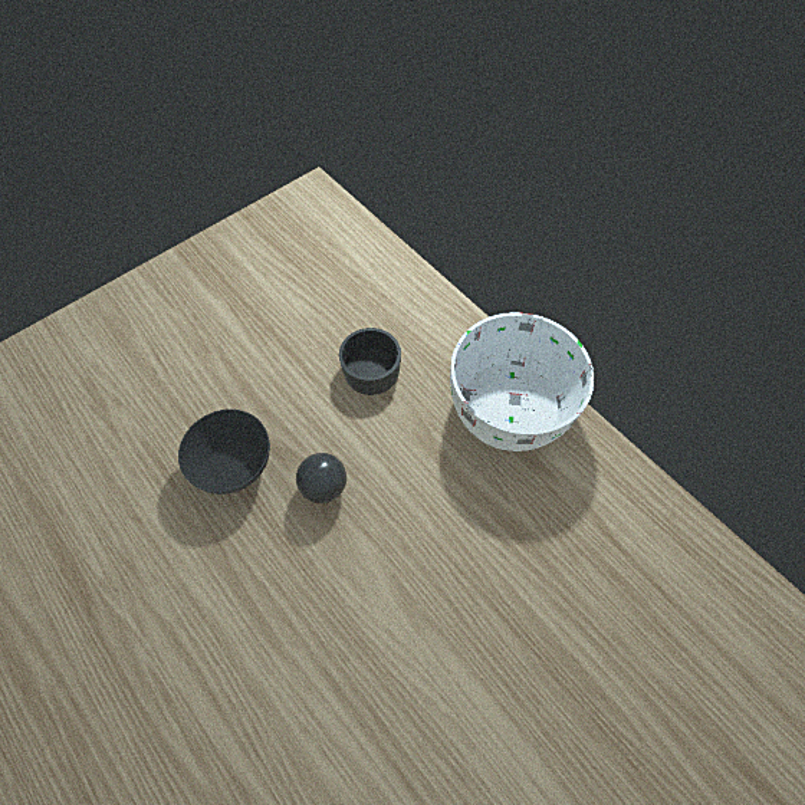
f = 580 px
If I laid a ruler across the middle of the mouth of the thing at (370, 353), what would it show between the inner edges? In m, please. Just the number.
0.068

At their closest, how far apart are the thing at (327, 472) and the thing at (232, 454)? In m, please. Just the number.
0.035

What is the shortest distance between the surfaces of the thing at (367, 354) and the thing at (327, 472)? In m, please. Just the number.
0.099

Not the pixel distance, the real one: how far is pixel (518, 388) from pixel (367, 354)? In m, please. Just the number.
0.198

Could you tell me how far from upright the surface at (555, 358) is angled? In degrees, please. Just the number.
13

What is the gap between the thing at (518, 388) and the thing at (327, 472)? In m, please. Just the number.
0.143

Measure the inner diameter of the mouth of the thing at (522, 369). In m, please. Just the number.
0.150

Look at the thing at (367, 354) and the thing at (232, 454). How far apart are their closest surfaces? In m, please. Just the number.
0.117

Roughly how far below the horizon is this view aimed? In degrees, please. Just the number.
62

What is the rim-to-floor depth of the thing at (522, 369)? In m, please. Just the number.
0.081

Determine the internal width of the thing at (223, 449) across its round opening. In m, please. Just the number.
0.098

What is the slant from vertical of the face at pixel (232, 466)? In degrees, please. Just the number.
90

